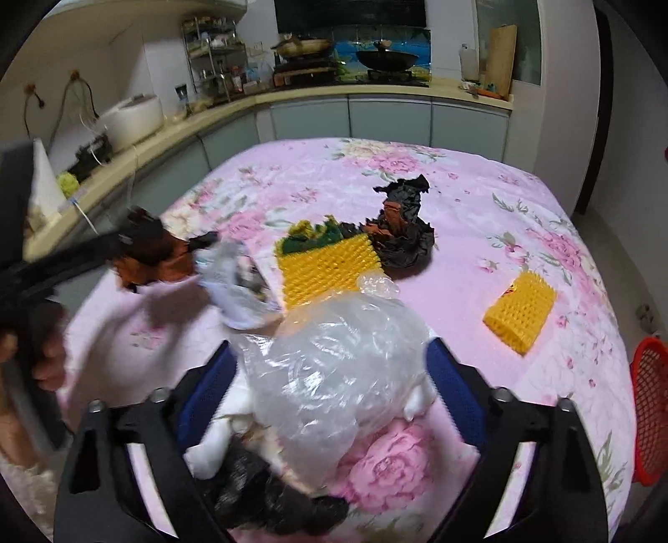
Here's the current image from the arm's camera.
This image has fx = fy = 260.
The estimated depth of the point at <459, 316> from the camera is 0.187 metres.
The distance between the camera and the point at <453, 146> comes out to 0.979 metres.
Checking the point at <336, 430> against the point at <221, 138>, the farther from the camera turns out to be the point at <221, 138>.
